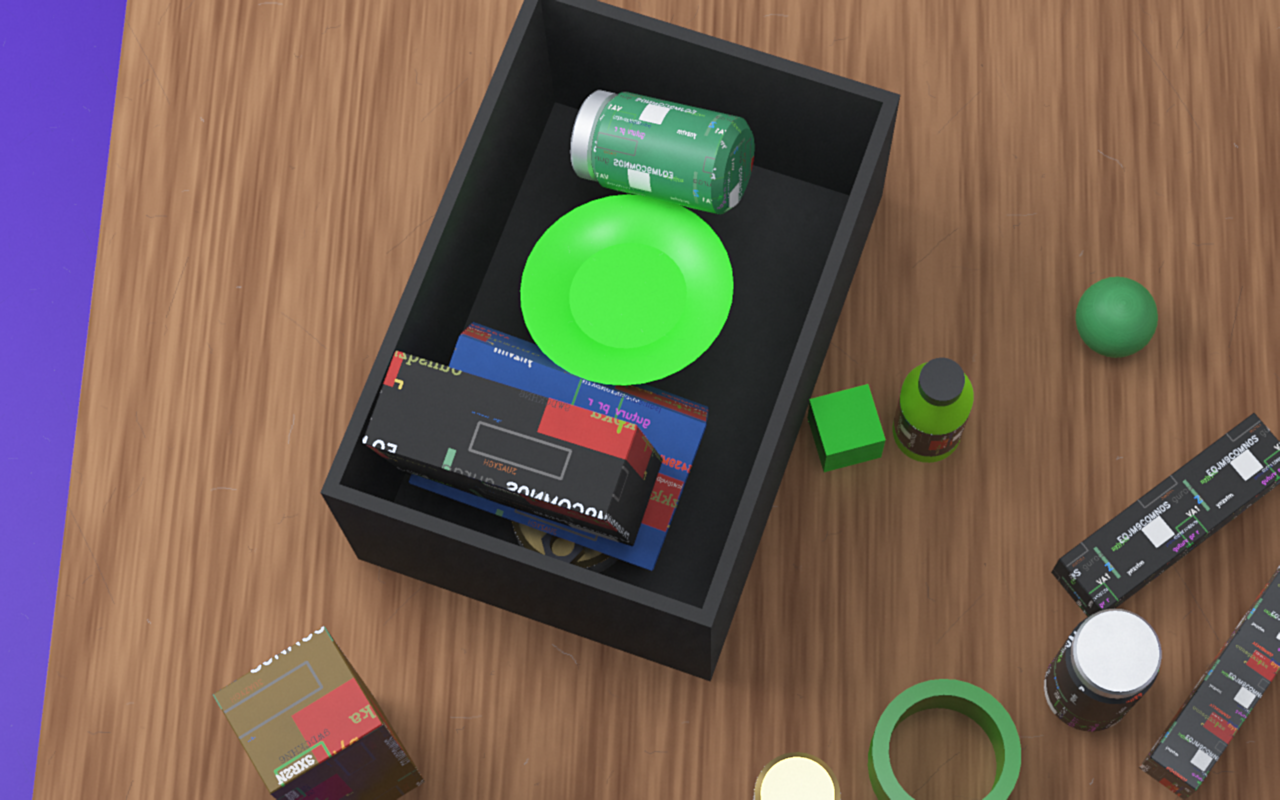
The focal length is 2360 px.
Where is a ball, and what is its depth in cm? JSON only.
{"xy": [1116, 317], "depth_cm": 162.4}
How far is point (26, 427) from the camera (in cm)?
237.6
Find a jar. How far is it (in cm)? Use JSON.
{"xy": [1102, 669], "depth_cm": 147.8}
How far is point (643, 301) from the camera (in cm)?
155.7
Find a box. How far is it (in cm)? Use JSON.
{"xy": [1172, 518], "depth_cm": 159.4}
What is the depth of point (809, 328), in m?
1.505
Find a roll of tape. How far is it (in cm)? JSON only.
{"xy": [959, 702], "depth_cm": 156.8}
